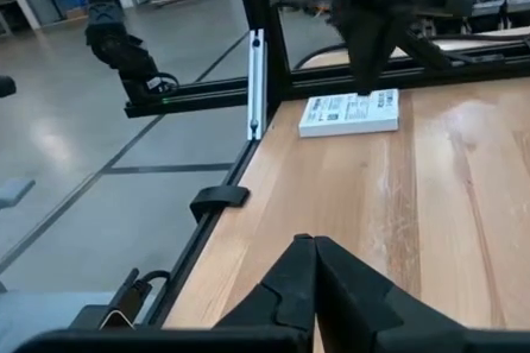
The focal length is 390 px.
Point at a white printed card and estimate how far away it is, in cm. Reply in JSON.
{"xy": [349, 111], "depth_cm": 46.7}
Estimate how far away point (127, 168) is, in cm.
233.8
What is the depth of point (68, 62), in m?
4.879
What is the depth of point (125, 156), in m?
2.496
